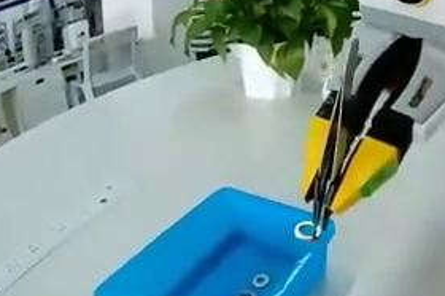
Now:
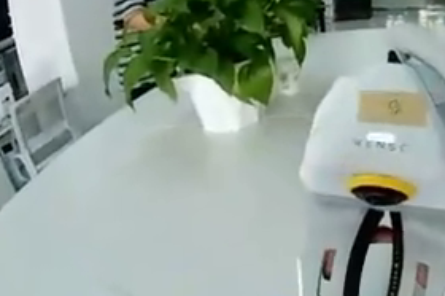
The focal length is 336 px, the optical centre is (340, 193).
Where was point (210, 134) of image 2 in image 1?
[249, 98]
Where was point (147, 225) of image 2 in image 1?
[172, 144]
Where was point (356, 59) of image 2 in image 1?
hidden
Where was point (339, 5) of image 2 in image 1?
hidden
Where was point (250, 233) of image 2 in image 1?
[243, 163]
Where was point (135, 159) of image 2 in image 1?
[182, 102]
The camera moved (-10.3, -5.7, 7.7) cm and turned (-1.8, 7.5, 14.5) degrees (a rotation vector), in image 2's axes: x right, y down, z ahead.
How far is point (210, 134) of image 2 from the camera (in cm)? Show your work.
In image 1: (249, 98)
Lens distortion: too large to triangulate
Estimated depth: about 60.9 cm
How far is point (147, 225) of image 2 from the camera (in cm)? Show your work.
In image 1: (172, 144)
Lens distortion: too large to triangulate
Estimated depth: about 38.5 cm
